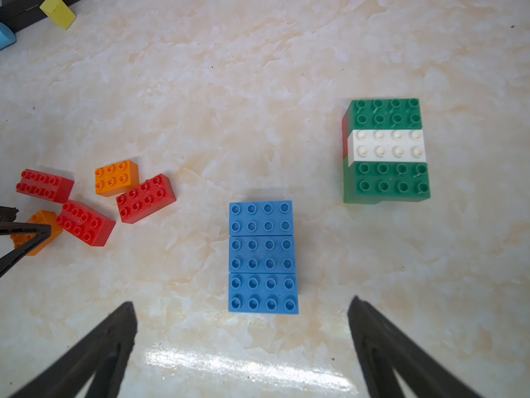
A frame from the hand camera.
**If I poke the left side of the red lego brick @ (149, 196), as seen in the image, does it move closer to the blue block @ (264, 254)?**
yes

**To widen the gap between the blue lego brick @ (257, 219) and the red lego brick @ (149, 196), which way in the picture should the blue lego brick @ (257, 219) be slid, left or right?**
right

